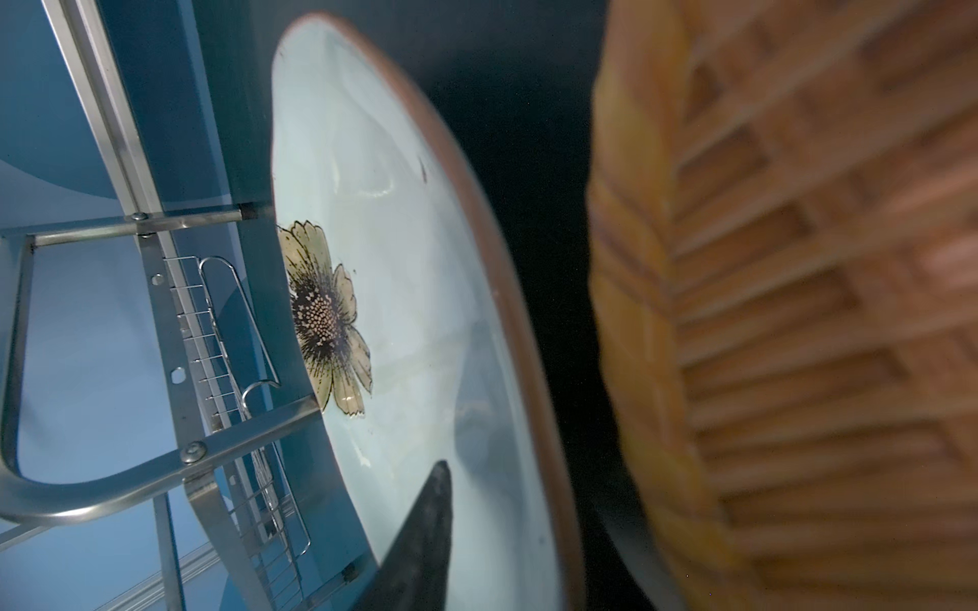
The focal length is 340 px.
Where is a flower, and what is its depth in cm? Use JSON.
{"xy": [321, 289], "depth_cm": 17.0}
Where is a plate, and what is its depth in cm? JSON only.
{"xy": [415, 336], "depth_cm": 12.0}
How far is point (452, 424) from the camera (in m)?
0.119
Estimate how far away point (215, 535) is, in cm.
19.9
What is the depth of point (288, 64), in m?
0.093
